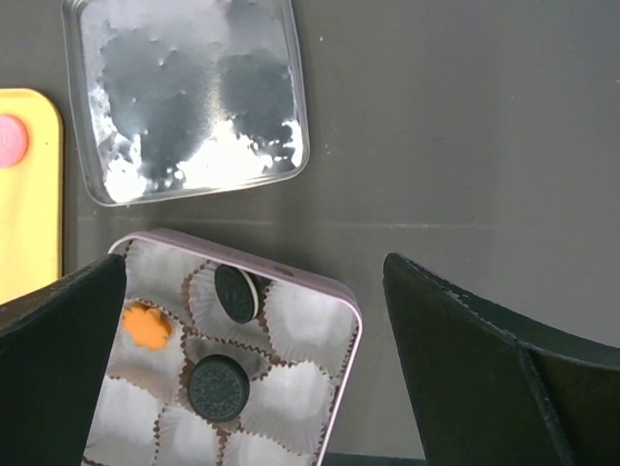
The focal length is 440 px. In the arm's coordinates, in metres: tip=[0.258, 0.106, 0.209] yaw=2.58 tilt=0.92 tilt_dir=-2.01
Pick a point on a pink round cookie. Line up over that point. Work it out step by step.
Pink round cookie: at (3, 134)
Where the gripper would land: (293, 240)
Offset right in the picture ≈ -0.246 m
Offset up in the picture ≈ 0.086 m
Picture right, in the arm's axes = (cos(yaw), sin(yaw)) = (cos(2.58), sin(2.58)) = (-0.846, 0.533)
Picture up, in the arm's axes = (-sin(yaw), cos(yaw)) = (-0.533, -0.846)
Move = offset right × picture right + offset up × picture up = -0.246 × (-0.846, 0.533) + 0.086 × (-0.533, -0.846) = (0.162, -0.204) m
Goal = tip + move = (0.258, 0.106) + (0.162, -0.204) = (0.420, -0.098) m
Distance to move = √(0.162² + (-0.204)²) = 0.260 m
Lined up already (within 0.02 m)? 0.260 ≥ 0.02, so no
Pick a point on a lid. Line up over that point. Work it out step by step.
Lid: at (187, 86)
Where the gripper would land: (293, 240)
Offset right in the picture ≈ -0.086 m
Offset up in the picture ≈ 0.124 m
Picture right, in the arm's axes = (cos(yaw), sin(yaw)) = (cos(2.58), sin(2.58)) = (-0.846, 0.533)
Picture up, in the arm's axes = (-sin(yaw), cos(yaw)) = (-0.533, -0.846)
Move = offset right × picture right + offset up × picture up = -0.086 × (-0.846, 0.533) + 0.124 × (-0.533, -0.846) = (0.007, -0.151) m
Goal = tip + move = (0.258, 0.106) + (0.007, -0.151) = (0.265, -0.045) m
Distance to move = √(0.007² + (-0.151)²) = 0.151 m
Lined up already (within 0.02 m)? 0.151 ≥ 0.02, so no
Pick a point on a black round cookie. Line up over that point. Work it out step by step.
Black round cookie: at (218, 384)
Where the gripper would land: (293, 240)
Offset right in the picture ≈ -0.049 m
Offset up in the picture ≈ -0.099 m
Picture right, in the arm's axes = (cos(yaw), sin(yaw)) = (cos(2.58), sin(2.58)) = (-0.846, 0.533)
Picture up, in the arm's axes = (-sin(yaw), cos(yaw)) = (-0.533, -0.846)
Move = offset right × picture right + offset up × picture up = -0.049 × (-0.846, 0.533) + (-0.099) × (-0.533, -0.846) = (0.094, 0.058) m
Goal = tip + move = (0.258, 0.106) + (0.094, 0.058) = (0.352, 0.164) m
Distance to move = √(0.094² + 0.058²) = 0.110 m
Lined up already (within 0.02 m)? 0.110 ≥ 0.02, so no
